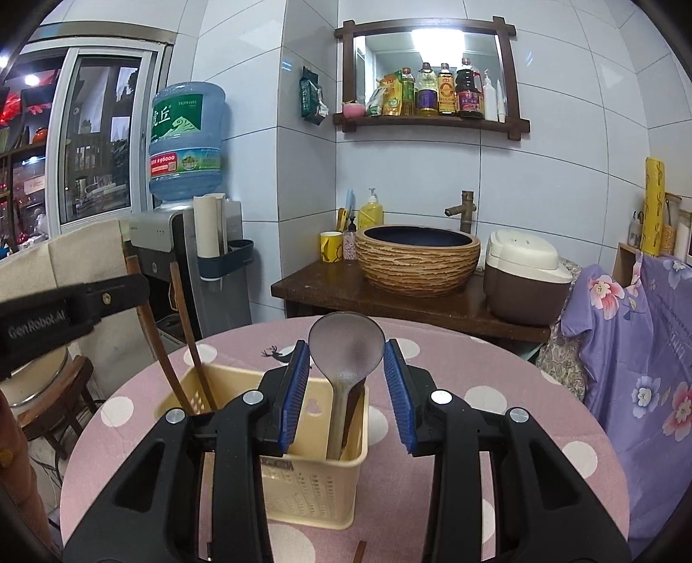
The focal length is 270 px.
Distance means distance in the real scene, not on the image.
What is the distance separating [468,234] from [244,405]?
2.883 ft

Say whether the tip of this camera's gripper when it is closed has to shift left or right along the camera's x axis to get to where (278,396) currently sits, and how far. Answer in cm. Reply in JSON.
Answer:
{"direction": "left", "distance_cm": 2.3}

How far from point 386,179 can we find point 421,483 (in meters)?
1.008

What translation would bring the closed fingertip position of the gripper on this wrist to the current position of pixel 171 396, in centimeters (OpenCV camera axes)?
(-13.0, 4.9, 2.1)

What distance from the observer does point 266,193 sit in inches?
30.39

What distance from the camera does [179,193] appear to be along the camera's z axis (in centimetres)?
66.3

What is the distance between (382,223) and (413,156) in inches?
11.94

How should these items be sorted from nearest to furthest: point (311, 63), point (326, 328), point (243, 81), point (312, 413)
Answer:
point (326, 328)
point (312, 413)
point (243, 81)
point (311, 63)

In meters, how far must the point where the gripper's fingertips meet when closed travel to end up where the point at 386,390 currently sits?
0.282

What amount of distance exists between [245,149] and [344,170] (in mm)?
446

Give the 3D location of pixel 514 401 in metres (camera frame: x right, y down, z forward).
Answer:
(0.258, 0.187, 0.319)

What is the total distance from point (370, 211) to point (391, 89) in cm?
49.3

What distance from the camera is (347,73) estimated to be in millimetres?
881

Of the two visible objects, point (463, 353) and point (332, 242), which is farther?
point (332, 242)

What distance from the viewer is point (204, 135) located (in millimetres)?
633

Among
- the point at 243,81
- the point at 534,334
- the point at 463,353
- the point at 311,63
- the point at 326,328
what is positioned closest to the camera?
the point at 326,328

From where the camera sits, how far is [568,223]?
2.487 feet

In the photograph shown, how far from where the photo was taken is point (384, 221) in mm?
1067

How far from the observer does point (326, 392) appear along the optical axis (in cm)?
18.4

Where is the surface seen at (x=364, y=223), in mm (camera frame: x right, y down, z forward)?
(71, -218, 1016)

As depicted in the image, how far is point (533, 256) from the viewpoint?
1.507 ft

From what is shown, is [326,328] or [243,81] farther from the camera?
[243,81]

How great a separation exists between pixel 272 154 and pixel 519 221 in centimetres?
91.1

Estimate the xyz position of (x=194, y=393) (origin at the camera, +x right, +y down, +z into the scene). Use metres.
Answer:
(-0.122, 0.092, 0.175)

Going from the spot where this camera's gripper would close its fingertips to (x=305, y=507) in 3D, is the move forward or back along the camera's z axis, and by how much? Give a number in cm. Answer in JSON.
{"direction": "forward", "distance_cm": 2.5}

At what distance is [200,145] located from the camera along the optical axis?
0.632 m

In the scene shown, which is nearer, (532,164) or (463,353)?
(463,353)
